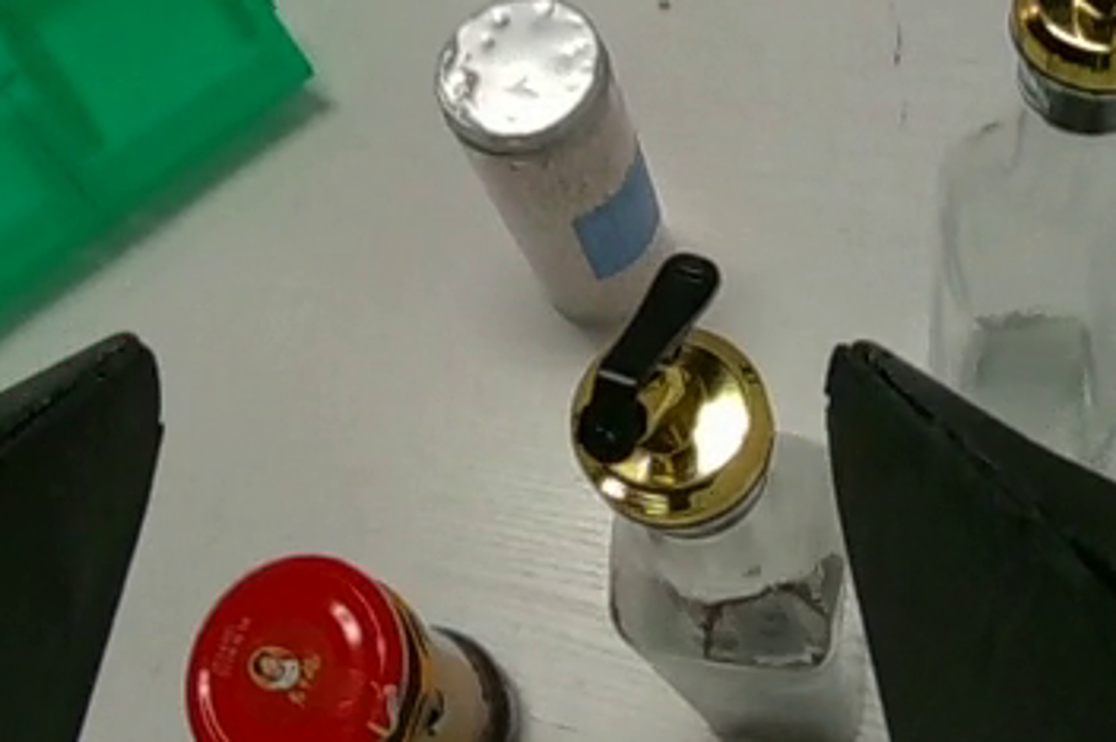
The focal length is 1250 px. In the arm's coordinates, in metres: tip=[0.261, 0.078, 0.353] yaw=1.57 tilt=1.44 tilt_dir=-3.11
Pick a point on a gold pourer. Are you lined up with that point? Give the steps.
Gold pourer: pixel (676, 432)
Where the gripper would land if lowered vertically: (683, 640)
Error right in the picture ≈ 0.012 m
Error up in the picture ≈ 0.015 m
Picture right, in the arm's axes = (cos(yaw), sin(yaw)) = (cos(1.57), sin(1.57)) = (0.001, 1.000)
Picture up, in the arm's axes = (-sin(yaw), cos(yaw)) = (-1.000, 0.001)
Move = error right × picture right + error up × picture up = 0.012 × (0.001, 1.000) + 0.015 × (-1.000, 0.001) = (-0.015, 0.012) m
Goal = tip + move = (0.261, 0.078) + (-0.015, 0.012) = (0.246, 0.090) m
Distance to move = √((-0.015)² + 0.012²) = 0.019 m
Lined up (within 0.02 m)? 0.019 < 0.02, so yes
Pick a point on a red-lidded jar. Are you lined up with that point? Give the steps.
Red-lidded jar: pixel (331, 696)
Where the gripper would land if lowered vertically: (683, 640)
Error right in the picture ≈ -0.106 m
Error up in the picture ≈ 0.001 m
Picture right, in the arm's axes = (cos(yaw), sin(yaw)) = (cos(1.57), sin(1.57)) = (0.001, 1.000)
Picture up, in the arm's axes = (-sin(yaw), cos(yaw)) = (-1.000, 0.001)
Move = error right × picture right + error up × picture up = -0.106 × (0.001, 1.000) + 0.001 × (-1.000, 0.001) = (-0.001, -0.106) m
Goal = tip + move = (0.261, 0.078) + (-0.001, -0.106) = (0.260, -0.028) m
Distance to move = √((-0.001)² + (-0.106)²) = 0.106 m
Lined up (within 0.02 m)? 0.106 ≥ 0.02, so no
